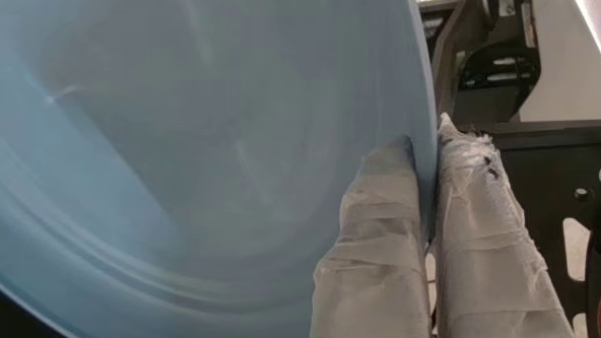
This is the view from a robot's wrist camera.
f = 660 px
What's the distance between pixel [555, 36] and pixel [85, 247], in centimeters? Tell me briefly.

Close to 77.8 cm.

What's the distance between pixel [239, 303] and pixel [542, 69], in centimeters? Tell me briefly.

Close to 80.1 cm.

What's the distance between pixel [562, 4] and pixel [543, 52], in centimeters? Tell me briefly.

Close to 7.8 cm.

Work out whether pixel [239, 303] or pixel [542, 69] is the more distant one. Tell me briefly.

Pixel [542, 69].

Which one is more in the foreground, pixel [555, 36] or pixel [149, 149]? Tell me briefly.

Pixel [149, 149] is closer.

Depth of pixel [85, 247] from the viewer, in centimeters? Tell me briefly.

Close to 23.6 cm.

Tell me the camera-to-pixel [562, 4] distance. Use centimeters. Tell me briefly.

Its depth is about 82.7 cm.

